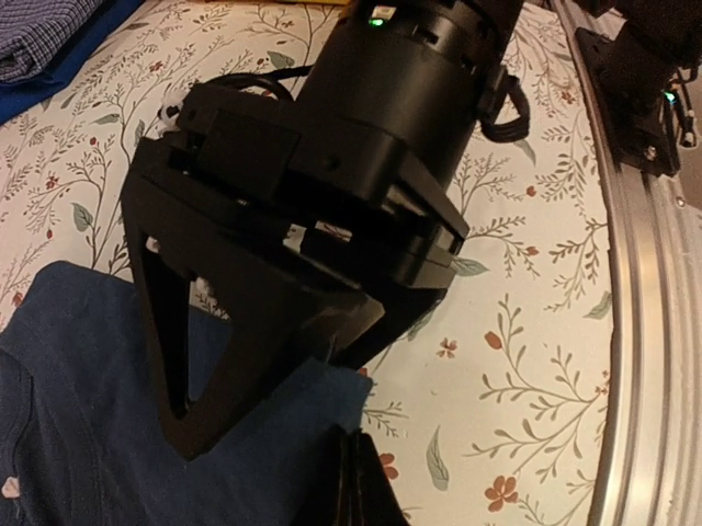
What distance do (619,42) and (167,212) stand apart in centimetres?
36.2

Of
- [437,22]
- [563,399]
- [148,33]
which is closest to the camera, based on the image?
[437,22]

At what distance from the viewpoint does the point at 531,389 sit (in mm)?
170

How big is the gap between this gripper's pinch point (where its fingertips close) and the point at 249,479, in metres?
0.075

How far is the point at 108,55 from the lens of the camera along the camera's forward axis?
29.6 centimetres

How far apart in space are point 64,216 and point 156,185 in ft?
0.690

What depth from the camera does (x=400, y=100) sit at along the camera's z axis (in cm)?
8.7

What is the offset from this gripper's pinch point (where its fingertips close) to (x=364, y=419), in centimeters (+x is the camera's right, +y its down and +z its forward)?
(0.8, 2.5, 7.3)

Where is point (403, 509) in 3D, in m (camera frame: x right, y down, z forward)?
(0.026, 0.118, 0.148)

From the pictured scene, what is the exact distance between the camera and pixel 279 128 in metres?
0.070

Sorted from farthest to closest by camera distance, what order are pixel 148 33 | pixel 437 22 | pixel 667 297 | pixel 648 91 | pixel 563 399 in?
pixel 148 33 > pixel 648 91 > pixel 667 297 > pixel 563 399 > pixel 437 22

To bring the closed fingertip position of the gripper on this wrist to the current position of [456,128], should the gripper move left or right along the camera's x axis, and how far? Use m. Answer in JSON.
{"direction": "right", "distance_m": 0.029}

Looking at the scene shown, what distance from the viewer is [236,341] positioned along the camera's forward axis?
7.1cm

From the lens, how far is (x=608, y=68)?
253 mm

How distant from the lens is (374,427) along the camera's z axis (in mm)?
165

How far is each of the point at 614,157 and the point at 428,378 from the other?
0.746 feet

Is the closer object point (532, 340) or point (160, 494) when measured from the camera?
point (160, 494)

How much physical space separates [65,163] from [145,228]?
0.244 metres

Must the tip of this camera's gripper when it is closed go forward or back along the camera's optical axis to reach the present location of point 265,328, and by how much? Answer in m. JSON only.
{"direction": "back", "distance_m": 0.028}

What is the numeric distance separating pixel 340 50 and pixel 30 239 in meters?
0.262

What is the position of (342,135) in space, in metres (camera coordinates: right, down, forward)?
(-0.001, -0.022, 0.064)

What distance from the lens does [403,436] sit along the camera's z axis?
162 mm

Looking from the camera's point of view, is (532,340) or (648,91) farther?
(648,91)

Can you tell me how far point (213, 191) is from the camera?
0.071 meters

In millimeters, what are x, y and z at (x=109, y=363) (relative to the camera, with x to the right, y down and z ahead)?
(-127, 56, 166)

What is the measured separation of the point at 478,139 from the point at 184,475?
265mm
